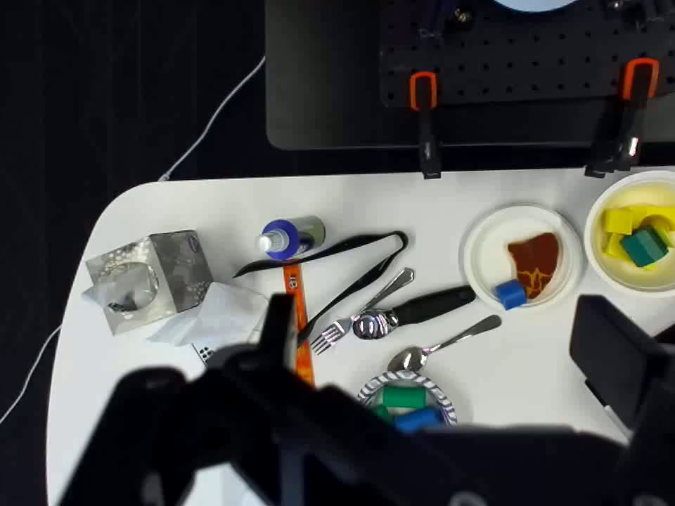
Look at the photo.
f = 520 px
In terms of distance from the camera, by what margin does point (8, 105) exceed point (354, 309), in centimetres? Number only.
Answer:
123.8
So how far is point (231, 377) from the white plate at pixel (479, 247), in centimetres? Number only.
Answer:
60.9
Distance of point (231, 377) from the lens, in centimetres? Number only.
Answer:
11.1
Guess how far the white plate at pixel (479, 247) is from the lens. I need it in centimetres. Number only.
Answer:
68.1
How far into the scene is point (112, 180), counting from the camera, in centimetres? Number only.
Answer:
188.9
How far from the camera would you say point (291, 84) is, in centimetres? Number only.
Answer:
72.9
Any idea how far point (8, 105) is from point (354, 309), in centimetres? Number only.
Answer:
189.7
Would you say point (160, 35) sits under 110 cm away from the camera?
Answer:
Nope
